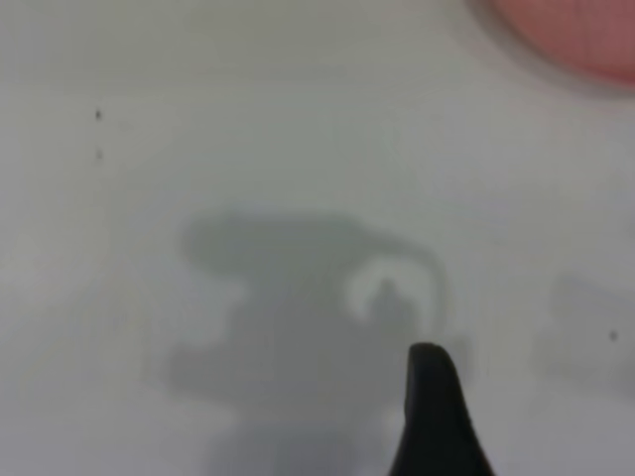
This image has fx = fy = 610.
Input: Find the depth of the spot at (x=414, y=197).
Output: 12.9 in.
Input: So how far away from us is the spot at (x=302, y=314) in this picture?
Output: 12.8 in.
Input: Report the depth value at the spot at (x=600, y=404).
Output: 12.9 in.
